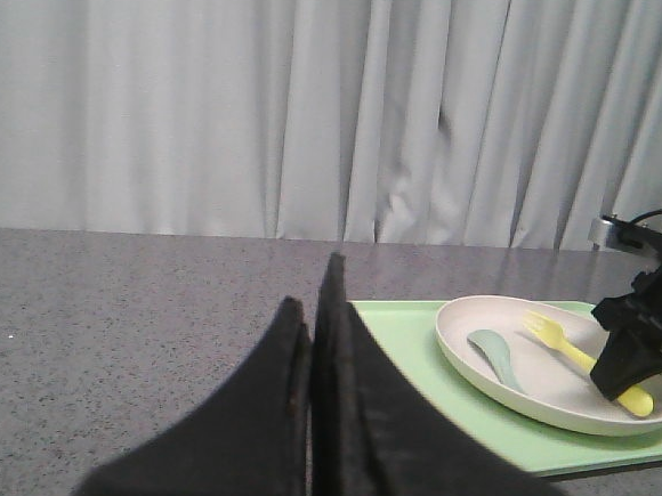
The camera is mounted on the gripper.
In this photo, does the point at (x=121, y=218) lie less than 70 inches from the point the shot was taken from? Answer yes or no.

yes

How far away does the point at (x=6, y=489) sit from the point where this was shot?

13.2 inches

Who's farther from the camera here, the point at (x=542, y=56) or the point at (x=478, y=364)?

the point at (x=542, y=56)

please estimate depth for the point at (x=209, y=108)

29.4 inches

